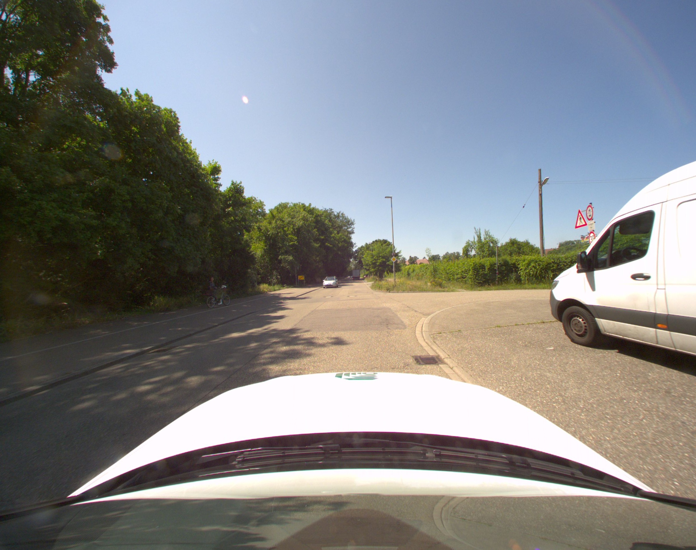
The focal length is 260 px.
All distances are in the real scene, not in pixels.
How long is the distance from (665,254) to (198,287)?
1993cm

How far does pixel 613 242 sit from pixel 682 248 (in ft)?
2.81

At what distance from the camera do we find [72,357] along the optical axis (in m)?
5.77

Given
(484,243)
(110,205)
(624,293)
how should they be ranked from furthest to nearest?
(484,243) → (110,205) → (624,293)

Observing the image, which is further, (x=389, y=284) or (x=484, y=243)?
(x=484, y=243)

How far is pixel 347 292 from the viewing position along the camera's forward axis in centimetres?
2425

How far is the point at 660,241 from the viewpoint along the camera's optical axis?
10.8 ft

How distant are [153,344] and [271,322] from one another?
345cm

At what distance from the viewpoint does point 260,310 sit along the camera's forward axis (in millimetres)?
13927

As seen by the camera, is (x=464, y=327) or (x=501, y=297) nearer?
(x=464, y=327)

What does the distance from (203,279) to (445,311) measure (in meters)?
15.9

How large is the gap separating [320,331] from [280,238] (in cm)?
3366

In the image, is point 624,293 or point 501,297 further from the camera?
point 501,297

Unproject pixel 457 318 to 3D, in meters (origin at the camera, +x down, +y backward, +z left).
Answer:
(1.32, -7.76, -3.13)

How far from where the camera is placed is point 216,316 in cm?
1159

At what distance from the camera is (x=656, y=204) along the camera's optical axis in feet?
11.0

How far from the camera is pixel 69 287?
9795 millimetres

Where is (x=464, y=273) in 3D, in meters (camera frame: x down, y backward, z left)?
(0.00, -20.14, -8.67)

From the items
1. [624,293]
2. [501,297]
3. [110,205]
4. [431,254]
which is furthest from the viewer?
[431,254]

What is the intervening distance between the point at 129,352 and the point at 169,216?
7.35m

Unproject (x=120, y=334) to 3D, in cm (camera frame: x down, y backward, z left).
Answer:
(187, -810, 722)

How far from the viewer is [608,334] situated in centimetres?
416

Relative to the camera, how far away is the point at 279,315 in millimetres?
11140
